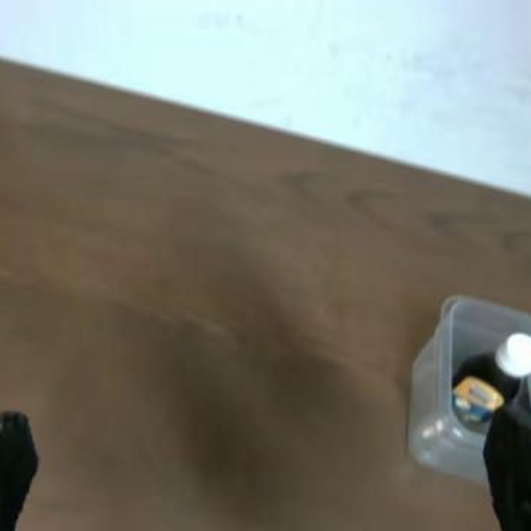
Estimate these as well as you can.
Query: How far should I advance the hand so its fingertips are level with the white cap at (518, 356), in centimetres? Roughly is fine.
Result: approx. 24cm
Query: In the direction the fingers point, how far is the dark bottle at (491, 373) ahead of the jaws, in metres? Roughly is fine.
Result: approx. 0.25m
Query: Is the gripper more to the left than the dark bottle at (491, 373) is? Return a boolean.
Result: true
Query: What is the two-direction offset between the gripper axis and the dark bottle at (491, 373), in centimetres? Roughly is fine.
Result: 21cm to the right and 19cm down
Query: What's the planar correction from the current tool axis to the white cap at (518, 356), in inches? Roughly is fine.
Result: 8in to the right and 6in down
